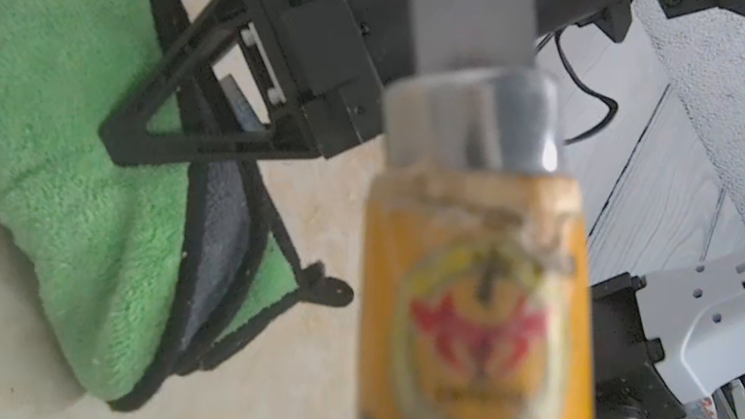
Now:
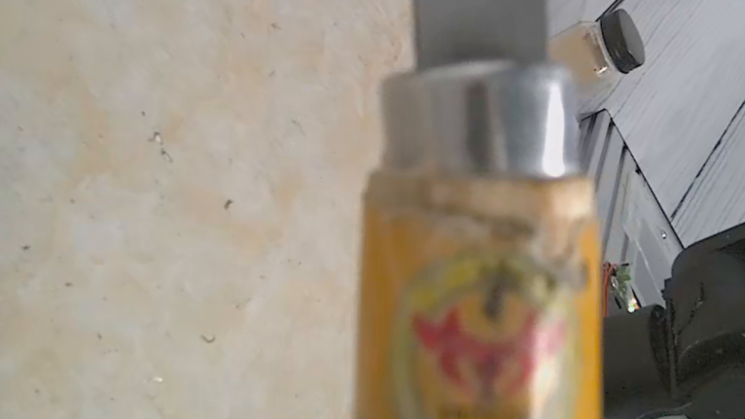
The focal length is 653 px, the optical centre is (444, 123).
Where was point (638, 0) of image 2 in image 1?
hidden
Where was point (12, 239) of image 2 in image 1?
out of view
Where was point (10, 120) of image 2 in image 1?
out of view
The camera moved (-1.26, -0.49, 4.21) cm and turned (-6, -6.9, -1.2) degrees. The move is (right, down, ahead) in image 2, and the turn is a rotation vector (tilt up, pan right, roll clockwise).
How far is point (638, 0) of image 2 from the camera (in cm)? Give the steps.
Match in image 1: hidden, so can't triangulate
Depth by eye ≈ 63.3 cm
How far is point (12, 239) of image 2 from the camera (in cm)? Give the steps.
Match in image 1: out of view, so can't triangulate
Depth by eye ≈ 19.6 cm
